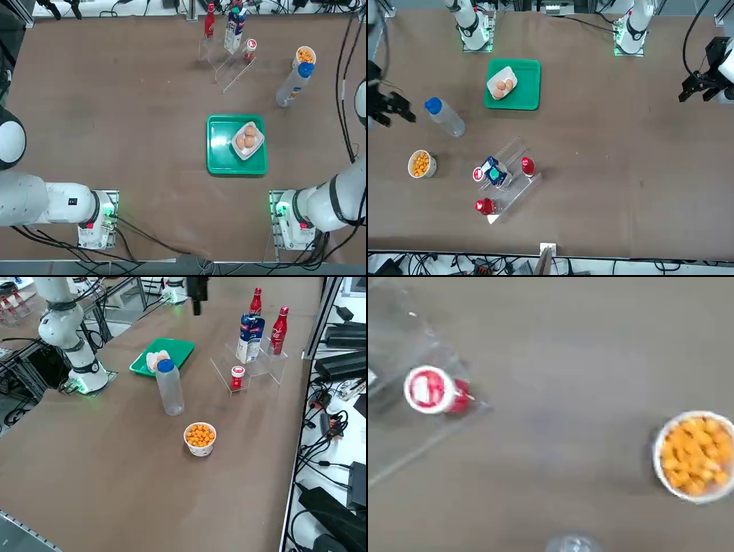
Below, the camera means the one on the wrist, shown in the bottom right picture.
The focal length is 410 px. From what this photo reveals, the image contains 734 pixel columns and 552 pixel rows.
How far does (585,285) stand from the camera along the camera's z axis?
59.1 centimetres

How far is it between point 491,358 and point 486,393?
5.1 centimetres

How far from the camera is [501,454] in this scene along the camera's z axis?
59.6 centimetres

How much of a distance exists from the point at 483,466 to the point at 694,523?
322 mm

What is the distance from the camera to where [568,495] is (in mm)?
590

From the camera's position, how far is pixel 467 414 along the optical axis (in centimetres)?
59.9

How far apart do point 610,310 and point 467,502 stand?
0.344m

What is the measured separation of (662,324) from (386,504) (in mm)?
479

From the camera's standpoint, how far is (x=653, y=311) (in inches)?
23.05

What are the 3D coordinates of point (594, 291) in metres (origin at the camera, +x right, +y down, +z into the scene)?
(0.062, -0.169, 0.590)

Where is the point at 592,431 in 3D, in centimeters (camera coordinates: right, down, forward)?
(6.0, 2.4, 58.9)

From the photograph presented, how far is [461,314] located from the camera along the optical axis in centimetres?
60.1

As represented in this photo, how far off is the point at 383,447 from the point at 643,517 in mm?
395

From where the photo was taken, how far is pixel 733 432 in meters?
0.519

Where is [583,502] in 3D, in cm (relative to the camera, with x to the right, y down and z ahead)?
(4.7, 13.0, 58.9)

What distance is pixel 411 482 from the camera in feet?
1.980

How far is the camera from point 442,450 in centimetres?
60.1

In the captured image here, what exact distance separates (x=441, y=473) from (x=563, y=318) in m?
0.283
